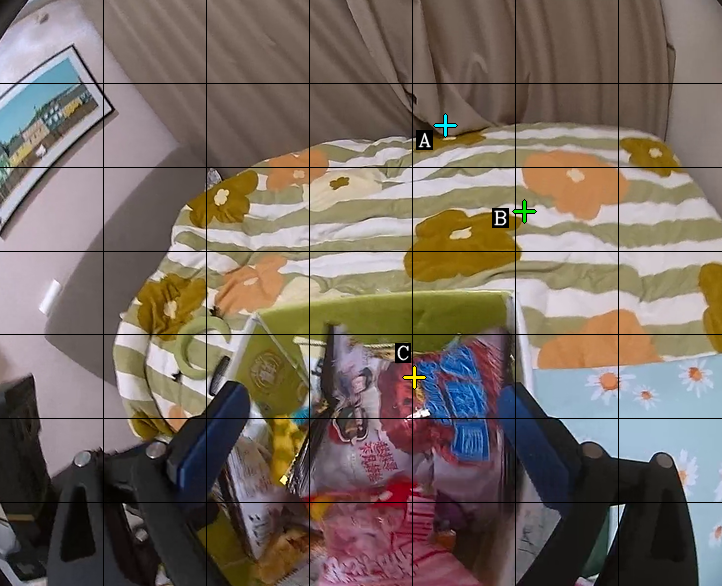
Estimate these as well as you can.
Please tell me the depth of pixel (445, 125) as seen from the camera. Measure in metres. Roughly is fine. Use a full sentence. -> The z-distance from the camera to pixel (445, 125) is 0.86 metres.
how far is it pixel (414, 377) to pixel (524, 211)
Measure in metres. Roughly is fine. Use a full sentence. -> The vector from pixel (414, 377) to pixel (524, 211) has a length of 0.60 metres.
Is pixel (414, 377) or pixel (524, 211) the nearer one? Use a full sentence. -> Weighing pixel (414, 377) against pixel (524, 211) for camera distance, the nearer is pixel (414, 377).
